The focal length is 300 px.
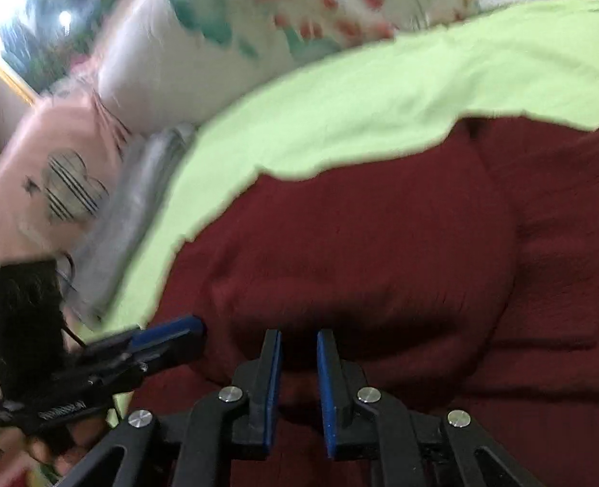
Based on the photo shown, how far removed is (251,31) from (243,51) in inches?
1.80

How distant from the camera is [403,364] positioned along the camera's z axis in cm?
12.1

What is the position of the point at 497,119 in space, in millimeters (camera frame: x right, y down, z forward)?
(165, -107, 193)

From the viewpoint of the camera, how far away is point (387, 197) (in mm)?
186

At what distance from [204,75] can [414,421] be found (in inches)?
25.31

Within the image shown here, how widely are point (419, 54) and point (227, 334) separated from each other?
1.328 feet

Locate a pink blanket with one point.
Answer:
[13,196]

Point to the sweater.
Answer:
(397,244)

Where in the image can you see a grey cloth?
[133, 205]

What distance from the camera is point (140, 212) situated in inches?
21.73

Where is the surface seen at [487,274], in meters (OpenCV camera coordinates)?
(0.086, 0.013, 0.116)

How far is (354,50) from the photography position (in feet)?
1.354

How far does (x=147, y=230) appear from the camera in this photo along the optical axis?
1.820ft

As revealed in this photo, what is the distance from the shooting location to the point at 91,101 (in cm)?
62.9

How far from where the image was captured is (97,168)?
2.192 ft

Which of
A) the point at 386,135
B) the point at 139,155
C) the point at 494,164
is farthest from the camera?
the point at 139,155

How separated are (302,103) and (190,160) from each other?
0.291 m

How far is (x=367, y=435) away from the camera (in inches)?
2.52

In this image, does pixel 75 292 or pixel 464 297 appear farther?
pixel 75 292

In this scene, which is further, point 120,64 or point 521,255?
point 120,64
